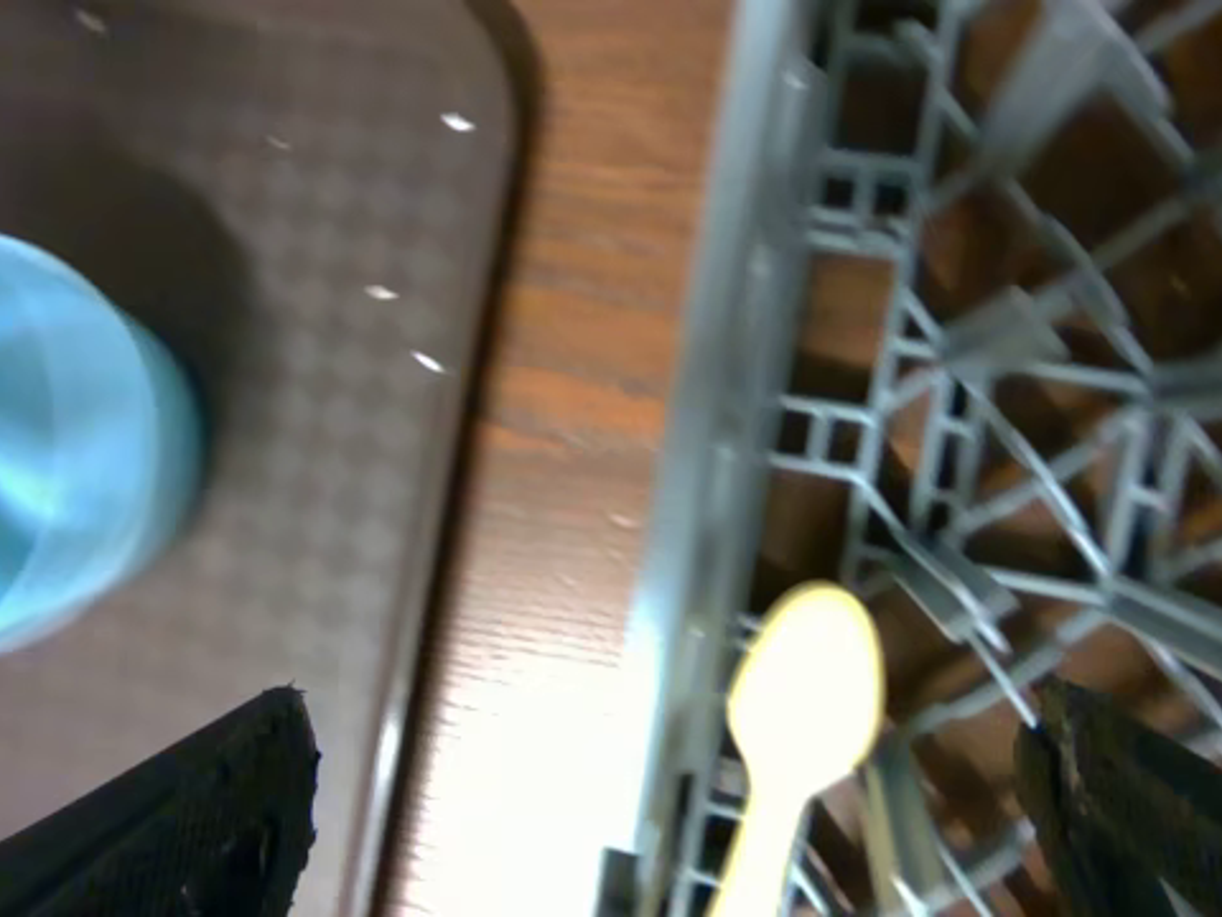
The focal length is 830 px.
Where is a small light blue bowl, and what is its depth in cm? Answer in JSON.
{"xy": [21, 406], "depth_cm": 27.0}
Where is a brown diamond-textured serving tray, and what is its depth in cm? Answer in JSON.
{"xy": [248, 151], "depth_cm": 26.3}
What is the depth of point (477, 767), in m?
0.26
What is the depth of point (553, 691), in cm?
25.2
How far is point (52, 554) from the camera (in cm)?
26.0
